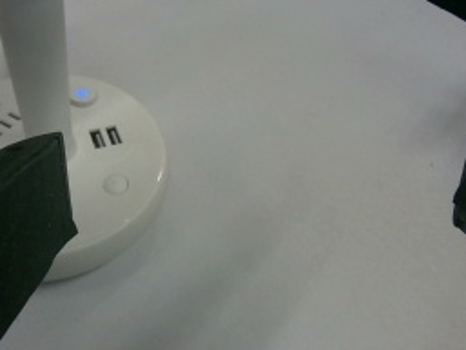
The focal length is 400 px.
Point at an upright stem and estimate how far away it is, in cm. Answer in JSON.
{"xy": [35, 69], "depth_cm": 14.8}
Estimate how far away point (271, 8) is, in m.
0.40
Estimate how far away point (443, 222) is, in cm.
26.4
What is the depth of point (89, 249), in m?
0.17
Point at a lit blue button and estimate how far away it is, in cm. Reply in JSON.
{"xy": [80, 93], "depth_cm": 22.1}
